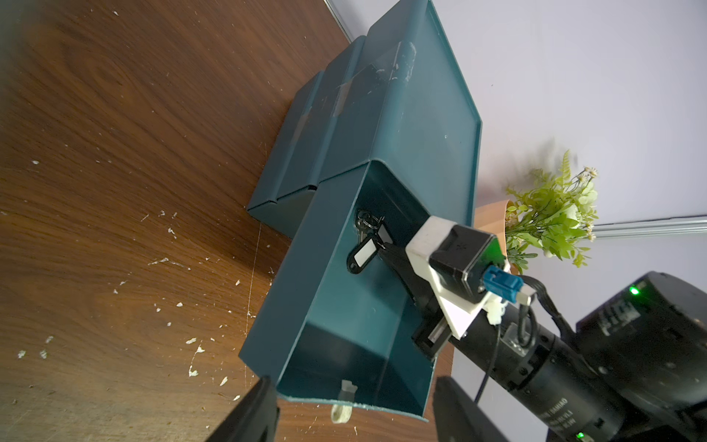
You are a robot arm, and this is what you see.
Distance between the spot at <543, 340> and the drawer at <306, 267> please
I need it in centimeters. Tell me briefly. Best guess: 18.3 centimeters.
Along the viewing direction, how far away is the drawer at <306, 267>? I need it in centimeters. Tell me briefly. I'd say 17.0 centimeters.
What is the depth value of the spot at <99, 285>? I need it in centimeters. Tell me briefly. It's 22.7 centimeters away.
Please report the distance between the lens and the spot at <543, 340>. I need it in centimeters. Tell me briefly. 18.6 centimeters, roughly.
From this vantage point, how far off is the spot at <61, 261>? I need it in centimeters. Tell me briefly. Maybe 21.1 centimeters.
